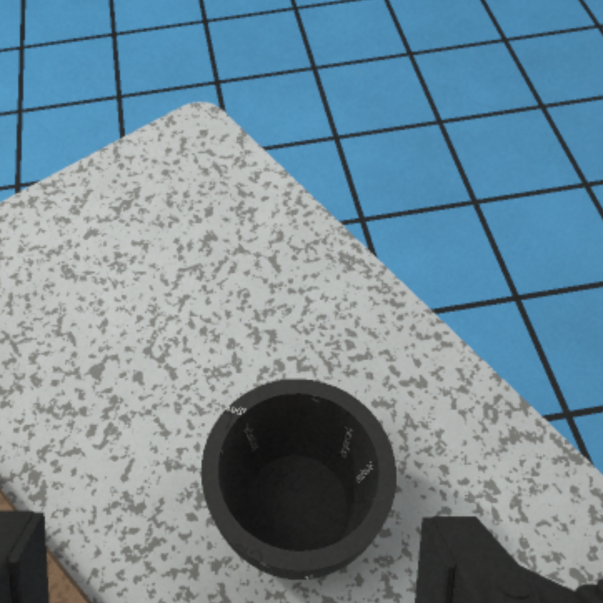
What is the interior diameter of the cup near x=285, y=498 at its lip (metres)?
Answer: 0.044 m.
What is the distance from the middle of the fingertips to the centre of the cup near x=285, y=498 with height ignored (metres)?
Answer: 0.035 m.
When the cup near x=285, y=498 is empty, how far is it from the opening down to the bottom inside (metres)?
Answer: 0.039 m.
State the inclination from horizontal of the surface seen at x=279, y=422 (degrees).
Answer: 84°.
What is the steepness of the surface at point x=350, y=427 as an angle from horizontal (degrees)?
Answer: 87°.
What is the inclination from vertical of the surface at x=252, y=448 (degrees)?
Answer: 11°.
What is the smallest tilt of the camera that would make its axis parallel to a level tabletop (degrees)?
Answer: 58°.
